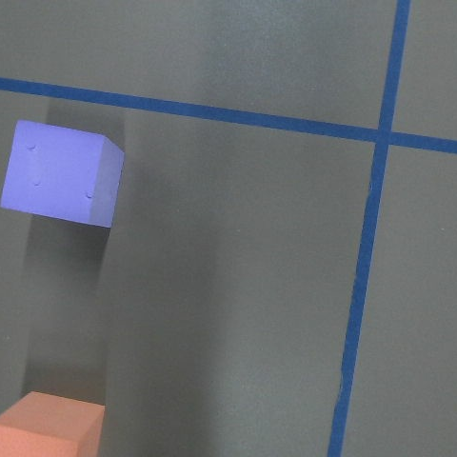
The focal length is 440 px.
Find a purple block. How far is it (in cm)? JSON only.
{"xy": [64, 170], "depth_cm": 28.9}
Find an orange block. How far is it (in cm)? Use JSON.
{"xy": [43, 426], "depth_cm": 30.0}
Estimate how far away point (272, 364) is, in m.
0.35
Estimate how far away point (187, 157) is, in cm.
36.2
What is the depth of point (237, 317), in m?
0.35
